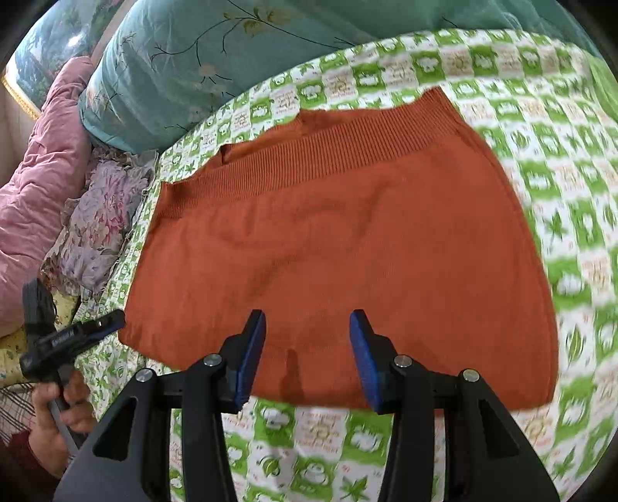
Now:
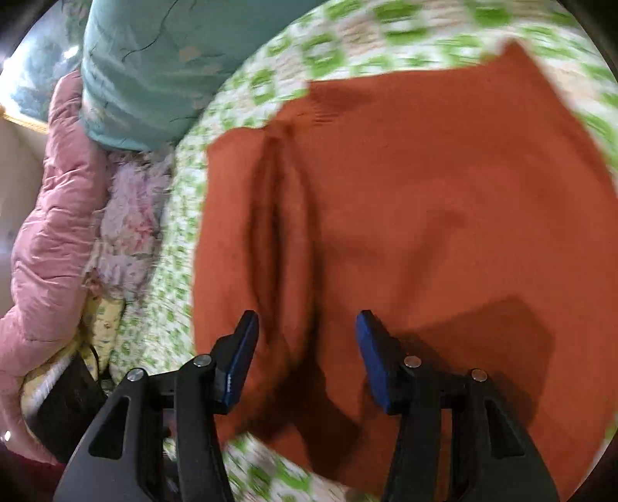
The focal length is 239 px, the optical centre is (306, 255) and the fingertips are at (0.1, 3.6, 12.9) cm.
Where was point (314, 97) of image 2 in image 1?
[301, 121]
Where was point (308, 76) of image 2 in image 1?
[299, 106]
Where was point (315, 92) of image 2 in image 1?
[303, 118]
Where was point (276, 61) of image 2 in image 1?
[276, 93]
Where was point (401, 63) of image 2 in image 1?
[364, 104]
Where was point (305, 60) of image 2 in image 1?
[299, 95]
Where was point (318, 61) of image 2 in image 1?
[308, 98]
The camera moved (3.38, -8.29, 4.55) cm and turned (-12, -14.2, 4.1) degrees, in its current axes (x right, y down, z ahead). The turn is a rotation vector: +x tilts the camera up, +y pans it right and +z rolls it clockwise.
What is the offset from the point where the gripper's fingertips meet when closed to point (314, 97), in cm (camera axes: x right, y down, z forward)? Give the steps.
Match in image 1: (301, 121)
Lens distortion: large, but it has little effect on this depth
With the camera's turn undone = (301, 121) rotated by (12, 14.2, -4.1) degrees = (352, 39)
Shift in y = 39 - 97 = -58 px
Pixels from centre = 39 - 255 = -216 px
Depth = (focal length * move down - pixels from centre * move ahead) / shift = (239 * (-8.29) - (-216) * 4.55) / (-58) = (-1981.31 - (-982.8)) / (-58) = -998.51 / (-58) = 17.2 cm
Right of the camera ~ 0.7 cm
Down from the camera ~ -13.6 cm
From the fingertips = (right, down, depth) - fingertips = (0.7, -13.6, 17.2) - (0.1, 3.6, 12.9) = (0.6, -17.2, 4.3) cm
Between the fingers? no
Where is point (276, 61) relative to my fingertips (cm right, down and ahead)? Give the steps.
Match in image 1: (276, 93)
Lens distortion: too large to triangulate
Estimated depth ~ 19.3 cm
Right of the camera ~ -3.2 cm
Down from the camera ~ -21.0 cm
From the fingertips = (right, down, depth) - fingertips = (-3.2, -21.0, 19.3) - (0.1, 3.6, 12.9) = (-3.3, -24.6, 6.4) cm
Between the fingers? no
